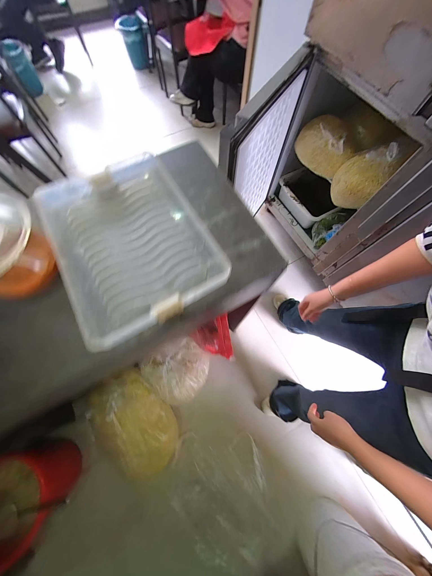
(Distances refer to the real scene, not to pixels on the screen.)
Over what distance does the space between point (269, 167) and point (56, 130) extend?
201.5 centimetres

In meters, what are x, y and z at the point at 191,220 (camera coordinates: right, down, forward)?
(-0.044, -0.121, 0.350)

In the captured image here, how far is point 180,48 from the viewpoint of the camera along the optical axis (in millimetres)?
1426

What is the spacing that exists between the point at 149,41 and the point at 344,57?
2022 mm

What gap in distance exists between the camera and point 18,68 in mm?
1337

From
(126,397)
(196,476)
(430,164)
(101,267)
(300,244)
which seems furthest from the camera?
(300,244)

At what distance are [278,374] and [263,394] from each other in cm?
13.3

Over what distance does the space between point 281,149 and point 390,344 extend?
95.2 centimetres

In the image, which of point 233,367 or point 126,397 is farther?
point 233,367

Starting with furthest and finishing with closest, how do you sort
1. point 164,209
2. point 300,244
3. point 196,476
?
point 300,244, point 196,476, point 164,209

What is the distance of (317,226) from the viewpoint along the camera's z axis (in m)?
1.093

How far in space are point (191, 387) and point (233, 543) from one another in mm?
622

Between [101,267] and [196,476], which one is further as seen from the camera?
[196,476]

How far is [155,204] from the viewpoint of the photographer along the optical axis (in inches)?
14.64

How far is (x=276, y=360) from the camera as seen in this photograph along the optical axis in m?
1.106

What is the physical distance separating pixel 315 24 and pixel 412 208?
63.8cm

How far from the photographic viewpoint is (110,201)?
377 millimetres

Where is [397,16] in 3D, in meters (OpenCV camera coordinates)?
(0.538, -0.804, 0.579)

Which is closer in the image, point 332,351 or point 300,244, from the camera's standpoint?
point 332,351

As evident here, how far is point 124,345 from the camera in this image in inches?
11.40

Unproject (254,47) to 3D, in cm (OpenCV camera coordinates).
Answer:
(20.2, -125.2, 102.0)

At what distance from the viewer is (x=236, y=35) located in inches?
42.37

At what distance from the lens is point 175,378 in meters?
0.843
